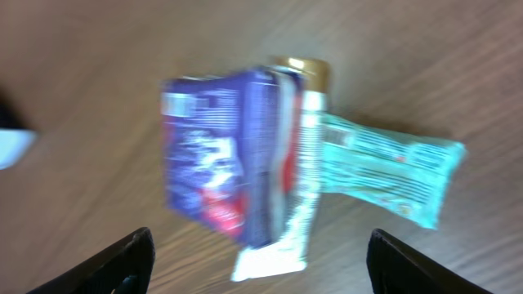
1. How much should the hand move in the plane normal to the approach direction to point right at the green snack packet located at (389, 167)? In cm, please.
right 11.0 centimetres; down 3.9 centimetres
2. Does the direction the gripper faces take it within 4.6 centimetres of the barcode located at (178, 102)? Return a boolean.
false
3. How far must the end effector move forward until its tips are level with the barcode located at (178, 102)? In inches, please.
~5.5 inches
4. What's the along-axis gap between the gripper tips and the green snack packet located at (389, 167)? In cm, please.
~12.5 centimetres
